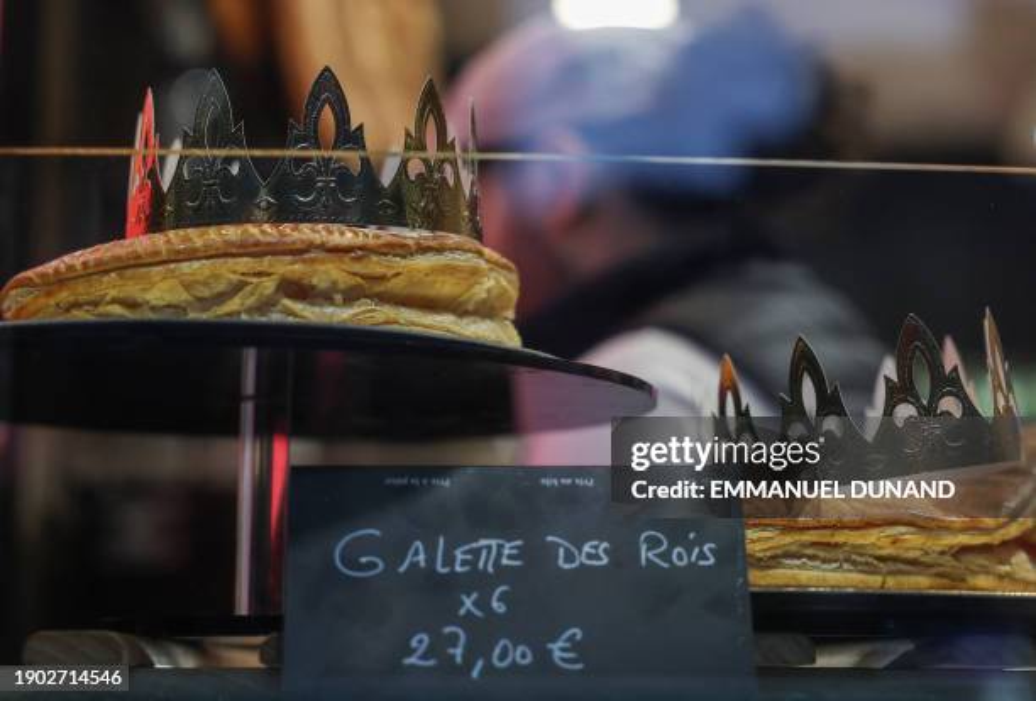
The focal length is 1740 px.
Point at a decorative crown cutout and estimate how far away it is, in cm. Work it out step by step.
Position in the image: (302, 173)
Endpoints: (132, 170), (474, 173)
Apparent size = √((474 - 132)² + (173 - 170)²) = 342 px
Physical size ≈ 18.5 cm
Depth = focal length × physical size / apparent size = 1740 × 18.5 / 342 = 94.1 cm
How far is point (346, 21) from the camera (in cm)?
98.9
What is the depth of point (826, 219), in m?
0.98
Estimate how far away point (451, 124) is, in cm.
97.6
